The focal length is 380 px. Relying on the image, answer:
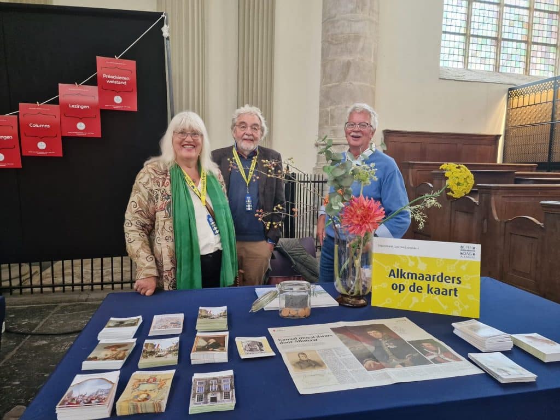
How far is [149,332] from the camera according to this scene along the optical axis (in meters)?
1.18

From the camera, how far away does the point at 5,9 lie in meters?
2.78

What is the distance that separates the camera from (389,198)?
6.41 ft

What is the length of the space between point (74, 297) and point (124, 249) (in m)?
1.14

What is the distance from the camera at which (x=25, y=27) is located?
9.32 ft

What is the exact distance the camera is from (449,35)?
898 cm

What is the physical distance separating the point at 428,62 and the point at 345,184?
27.3 feet

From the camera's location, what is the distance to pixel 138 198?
181 cm

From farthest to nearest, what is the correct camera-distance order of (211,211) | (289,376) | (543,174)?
(543,174), (211,211), (289,376)

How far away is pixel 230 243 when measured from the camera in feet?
6.62

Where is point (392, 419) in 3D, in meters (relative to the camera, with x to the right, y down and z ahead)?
(0.25, 0.46, 0.84)

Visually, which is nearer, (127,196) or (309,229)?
(127,196)

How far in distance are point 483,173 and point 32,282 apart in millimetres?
5862

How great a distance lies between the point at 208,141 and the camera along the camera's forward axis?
81.6 inches

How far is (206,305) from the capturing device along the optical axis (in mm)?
1432

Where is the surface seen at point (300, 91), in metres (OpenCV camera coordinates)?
(0.39, -2.26, 7.30)

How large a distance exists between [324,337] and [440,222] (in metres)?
4.24

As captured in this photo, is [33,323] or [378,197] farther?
[33,323]

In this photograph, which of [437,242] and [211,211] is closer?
[437,242]

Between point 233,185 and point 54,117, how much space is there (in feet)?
5.32

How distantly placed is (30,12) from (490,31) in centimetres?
996

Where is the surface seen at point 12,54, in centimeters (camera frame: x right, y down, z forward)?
(-201, -117, 287)

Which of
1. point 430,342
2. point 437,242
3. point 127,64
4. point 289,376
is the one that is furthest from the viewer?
point 127,64
